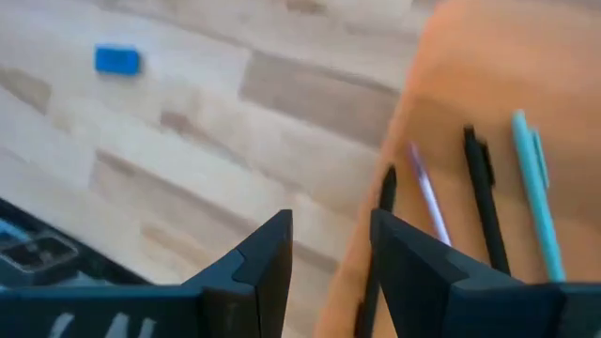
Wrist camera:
**Question:** Which direction should the gripper move sideways to line up with the teal pen seen at [527, 137]?
**Answer:** Right.

**Question:** In this view, is the black pen seen at [476, 149] located to the left of the fingertips? Write 1 for yes and 0 for no.
**Answer:** 0

